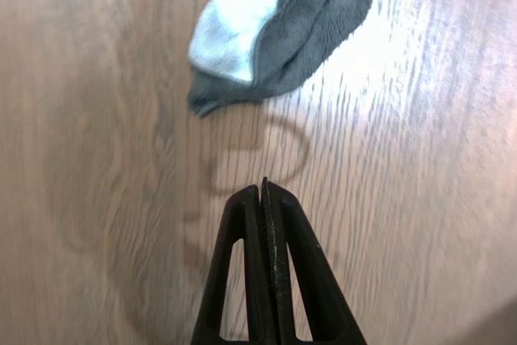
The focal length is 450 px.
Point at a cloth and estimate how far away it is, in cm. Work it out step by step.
Location: (275, 32)
Opposite edges: (191, 41), (344, 41)
Size in the image = 344 - 191 = 153 px
True size: about 11.9 cm
Depth = focal length * true size / size in the image = 450 * 11.9 / 153 = 35.0 cm
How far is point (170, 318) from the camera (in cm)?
47.9
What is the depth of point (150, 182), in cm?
42.8
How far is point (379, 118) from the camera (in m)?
0.394
